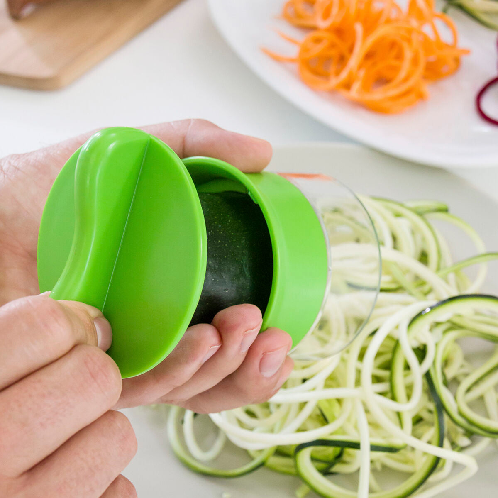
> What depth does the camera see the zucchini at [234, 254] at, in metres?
0.248 m
